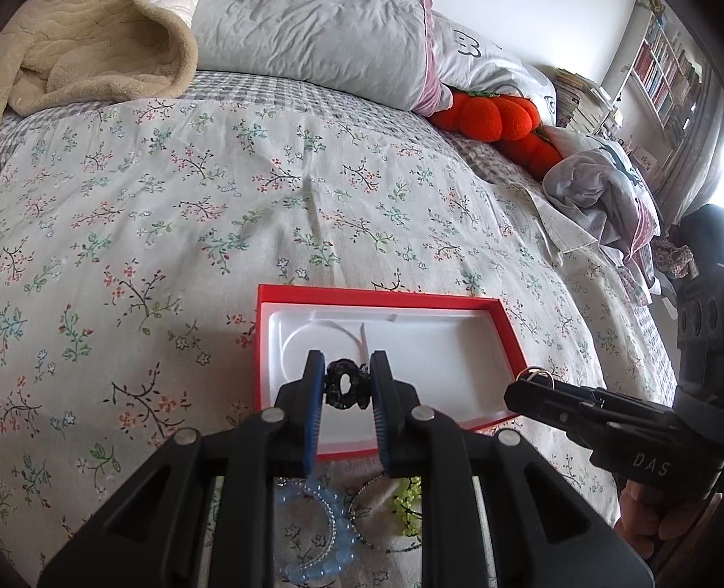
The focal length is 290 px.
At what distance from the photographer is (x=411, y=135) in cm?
46.3

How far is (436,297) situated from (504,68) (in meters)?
0.90

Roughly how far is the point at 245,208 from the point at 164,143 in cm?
16.7

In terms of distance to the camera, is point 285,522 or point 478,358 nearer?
point 285,522

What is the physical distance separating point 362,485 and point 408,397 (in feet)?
0.35

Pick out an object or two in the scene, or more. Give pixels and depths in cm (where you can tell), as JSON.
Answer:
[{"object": "thin bangle", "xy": [372, 507]}, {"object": "grey pillow", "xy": [312, 41]}, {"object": "blue beaded bracelet", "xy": [312, 521]}, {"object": "orange plush", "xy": [493, 115], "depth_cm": 60.0}, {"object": "red box", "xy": [380, 298], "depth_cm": 17.7}, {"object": "green bead bracelet", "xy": [407, 505]}]

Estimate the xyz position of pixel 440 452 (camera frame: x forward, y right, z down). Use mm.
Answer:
(63, 20, 40)

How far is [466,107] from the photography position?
2.053 feet

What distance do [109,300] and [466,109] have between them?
2.747 ft

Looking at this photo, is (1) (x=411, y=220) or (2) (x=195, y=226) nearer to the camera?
(2) (x=195, y=226)

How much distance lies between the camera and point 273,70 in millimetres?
464

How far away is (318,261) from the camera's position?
23.9cm

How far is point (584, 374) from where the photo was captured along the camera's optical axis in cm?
28.6

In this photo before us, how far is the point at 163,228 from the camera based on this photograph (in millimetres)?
206

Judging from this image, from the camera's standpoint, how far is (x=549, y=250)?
0.45 meters

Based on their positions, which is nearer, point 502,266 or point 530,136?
point 502,266

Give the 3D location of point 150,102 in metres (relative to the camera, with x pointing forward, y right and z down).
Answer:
(0.239, -0.277, -0.257)

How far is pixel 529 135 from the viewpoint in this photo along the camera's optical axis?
65.6 cm
